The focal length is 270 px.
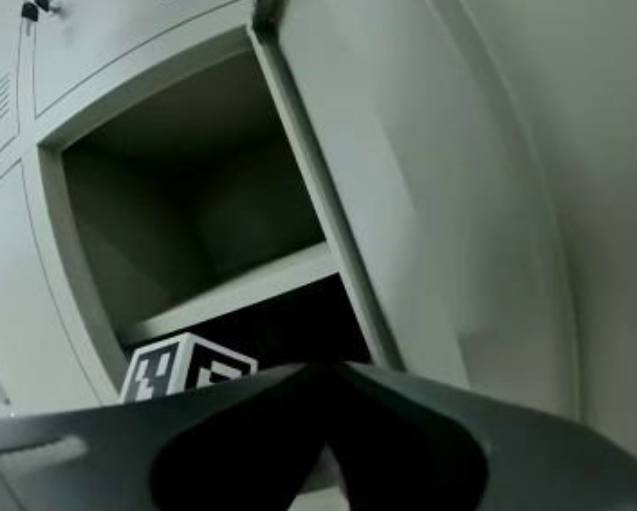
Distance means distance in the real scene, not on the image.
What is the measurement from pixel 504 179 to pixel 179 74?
0.254 meters

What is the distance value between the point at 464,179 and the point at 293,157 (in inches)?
20.97

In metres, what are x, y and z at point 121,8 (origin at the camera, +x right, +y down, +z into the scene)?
(-0.192, -0.230, 0.166)

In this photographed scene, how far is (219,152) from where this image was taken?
0.500 meters

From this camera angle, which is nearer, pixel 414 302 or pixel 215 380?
pixel 414 302

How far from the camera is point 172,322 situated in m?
0.261

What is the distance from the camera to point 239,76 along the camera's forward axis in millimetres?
275

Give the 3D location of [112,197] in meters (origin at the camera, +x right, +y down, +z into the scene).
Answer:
(-0.288, -0.075, 0.325)

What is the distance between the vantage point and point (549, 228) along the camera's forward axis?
65 mm

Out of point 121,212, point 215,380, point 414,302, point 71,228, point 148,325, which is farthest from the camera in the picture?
point 121,212

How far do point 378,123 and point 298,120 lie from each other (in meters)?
0.086

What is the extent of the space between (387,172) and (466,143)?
0.056m

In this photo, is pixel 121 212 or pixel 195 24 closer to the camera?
pixel 195 24

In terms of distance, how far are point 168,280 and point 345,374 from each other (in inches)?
15.77

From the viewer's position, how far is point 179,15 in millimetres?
169

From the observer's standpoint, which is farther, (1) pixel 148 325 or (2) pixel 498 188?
(1) pixel 148 325

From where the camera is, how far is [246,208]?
58.1cm

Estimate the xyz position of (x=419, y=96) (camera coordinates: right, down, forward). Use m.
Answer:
(0.034, -0.052, 0.079)

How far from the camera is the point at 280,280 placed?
0.255 m

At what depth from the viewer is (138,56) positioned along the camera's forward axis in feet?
0.571

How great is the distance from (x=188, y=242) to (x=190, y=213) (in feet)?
0.265

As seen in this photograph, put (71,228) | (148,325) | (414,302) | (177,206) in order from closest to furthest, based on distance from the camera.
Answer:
(414,302) < (71,228) < (148,325) < (177,206)

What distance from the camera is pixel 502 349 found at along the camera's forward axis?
9.0cm
